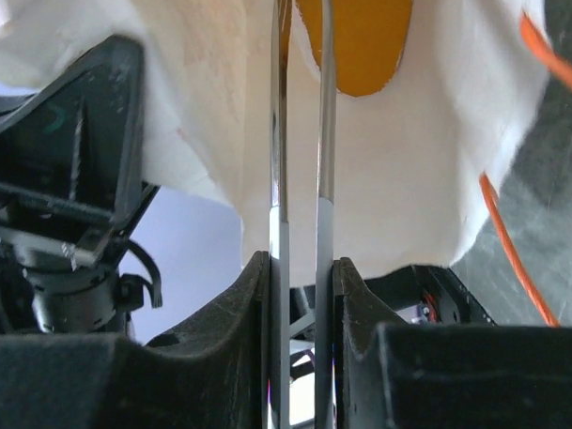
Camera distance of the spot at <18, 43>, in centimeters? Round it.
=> 15
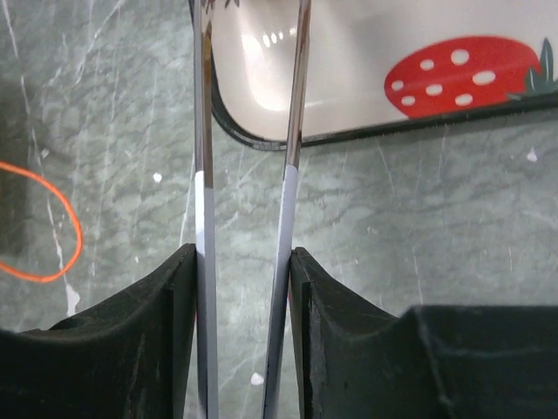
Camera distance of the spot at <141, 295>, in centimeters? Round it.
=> 9
